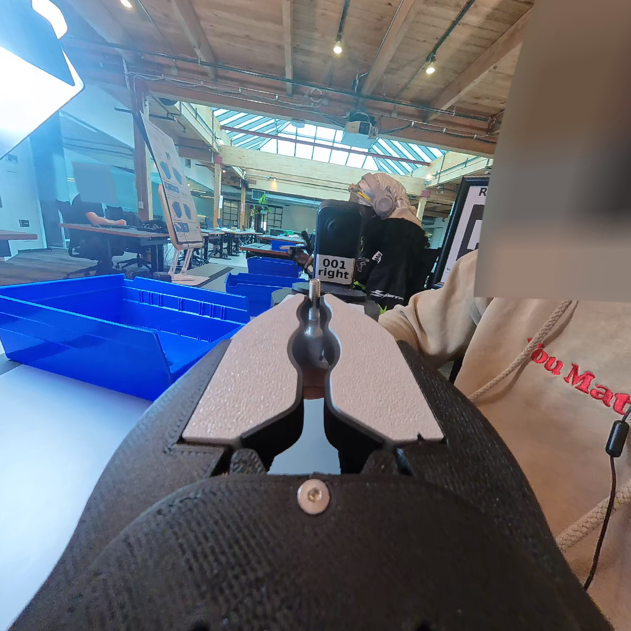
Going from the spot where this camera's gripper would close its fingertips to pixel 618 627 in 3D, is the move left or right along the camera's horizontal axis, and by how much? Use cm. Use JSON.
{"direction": "right", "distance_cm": 17.0}

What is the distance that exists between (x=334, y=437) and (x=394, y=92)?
18.699ft

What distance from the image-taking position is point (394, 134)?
4.601 m

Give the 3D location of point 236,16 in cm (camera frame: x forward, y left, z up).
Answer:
(326.8, 97.2, 368.9)

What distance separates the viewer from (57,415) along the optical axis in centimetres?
29.3

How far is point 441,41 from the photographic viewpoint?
10.364 ft

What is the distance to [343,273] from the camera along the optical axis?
27.6 centimetres

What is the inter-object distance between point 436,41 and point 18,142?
4596 millimetres

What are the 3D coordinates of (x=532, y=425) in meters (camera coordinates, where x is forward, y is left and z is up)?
(0.222, -0.182, -0.092)

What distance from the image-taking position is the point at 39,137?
4.411 meters

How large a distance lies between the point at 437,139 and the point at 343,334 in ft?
19.511

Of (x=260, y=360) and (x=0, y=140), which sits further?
(x=0, y=140)

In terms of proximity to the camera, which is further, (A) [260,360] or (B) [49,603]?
(A) [260,360]

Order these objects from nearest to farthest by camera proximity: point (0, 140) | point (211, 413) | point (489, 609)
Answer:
1. point (489, 609)
2. point (211, 413)
3. point (0, 140)

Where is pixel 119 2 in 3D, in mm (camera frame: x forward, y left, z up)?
(3184, 2354, 3769)

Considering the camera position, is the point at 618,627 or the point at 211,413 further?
the point at 618,627

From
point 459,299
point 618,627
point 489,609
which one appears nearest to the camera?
point 489,609

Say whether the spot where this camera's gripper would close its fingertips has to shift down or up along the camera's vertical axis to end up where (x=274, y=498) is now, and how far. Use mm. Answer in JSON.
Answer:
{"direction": "down", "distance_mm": 43}

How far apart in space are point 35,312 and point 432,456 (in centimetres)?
46.2

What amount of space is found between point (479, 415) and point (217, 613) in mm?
68

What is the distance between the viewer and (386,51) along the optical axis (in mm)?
3145

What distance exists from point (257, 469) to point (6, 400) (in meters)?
0.429

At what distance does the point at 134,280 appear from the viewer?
53.5 cm

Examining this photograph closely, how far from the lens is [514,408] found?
0.781 feet

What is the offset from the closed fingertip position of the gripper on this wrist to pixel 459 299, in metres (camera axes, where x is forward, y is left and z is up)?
(0.238, -0.209, 0.015)

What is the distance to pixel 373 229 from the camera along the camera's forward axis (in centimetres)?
105.8

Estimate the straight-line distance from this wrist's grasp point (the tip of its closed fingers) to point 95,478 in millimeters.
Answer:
260
